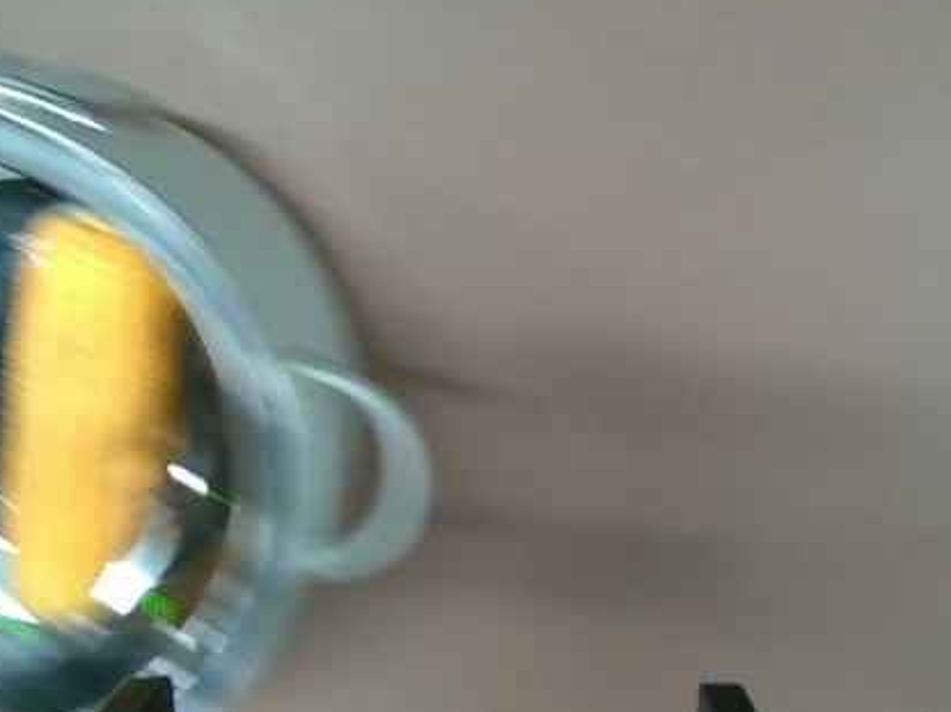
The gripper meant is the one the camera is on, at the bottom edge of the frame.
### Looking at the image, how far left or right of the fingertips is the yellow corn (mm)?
Left 138 millimeters

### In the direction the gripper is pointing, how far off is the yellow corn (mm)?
162 millimeters

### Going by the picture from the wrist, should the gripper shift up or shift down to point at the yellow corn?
Up

